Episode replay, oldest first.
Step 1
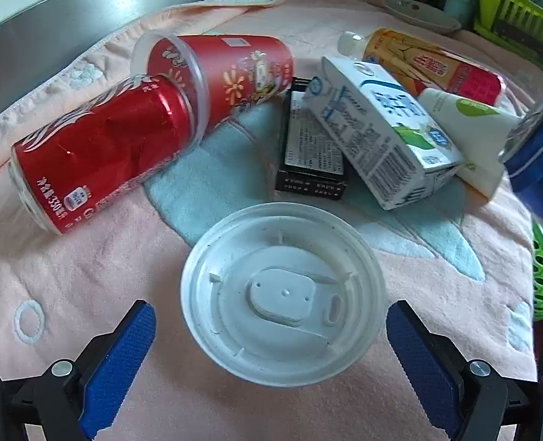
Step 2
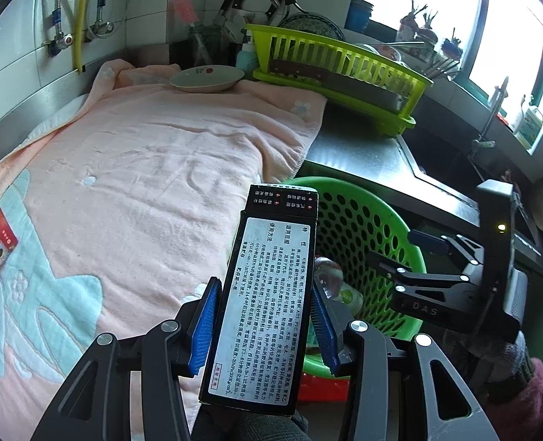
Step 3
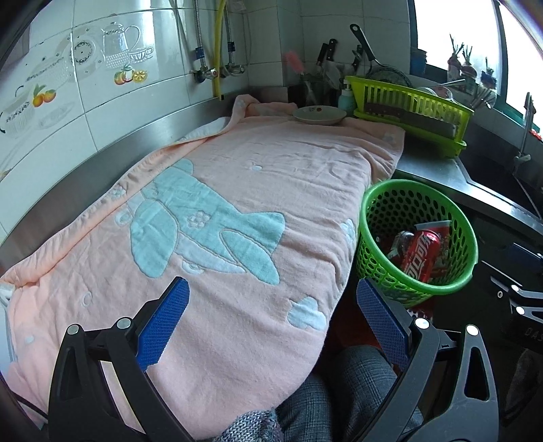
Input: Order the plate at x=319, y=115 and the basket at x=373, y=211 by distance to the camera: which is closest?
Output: the basket
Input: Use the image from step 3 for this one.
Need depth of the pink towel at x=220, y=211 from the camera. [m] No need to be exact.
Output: 0.32 metres
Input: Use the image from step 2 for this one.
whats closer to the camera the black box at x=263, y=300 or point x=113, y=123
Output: the black box at x=263, y=300
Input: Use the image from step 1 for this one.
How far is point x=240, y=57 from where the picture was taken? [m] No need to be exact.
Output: 0.19 metres
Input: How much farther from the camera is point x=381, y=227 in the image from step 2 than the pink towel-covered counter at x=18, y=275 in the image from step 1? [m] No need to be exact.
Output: 0.19 metres
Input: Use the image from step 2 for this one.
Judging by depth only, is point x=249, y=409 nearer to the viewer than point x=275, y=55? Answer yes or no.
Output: yes
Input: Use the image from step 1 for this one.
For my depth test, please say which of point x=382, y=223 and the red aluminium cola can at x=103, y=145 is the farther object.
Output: point x=382, y=223
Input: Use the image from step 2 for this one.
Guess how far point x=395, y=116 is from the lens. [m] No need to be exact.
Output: 0.41 metres
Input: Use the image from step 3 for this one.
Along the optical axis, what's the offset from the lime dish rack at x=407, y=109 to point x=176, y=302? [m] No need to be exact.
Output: -0.36 metres
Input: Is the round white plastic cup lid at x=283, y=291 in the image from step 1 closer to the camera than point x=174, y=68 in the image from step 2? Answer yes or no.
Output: yes
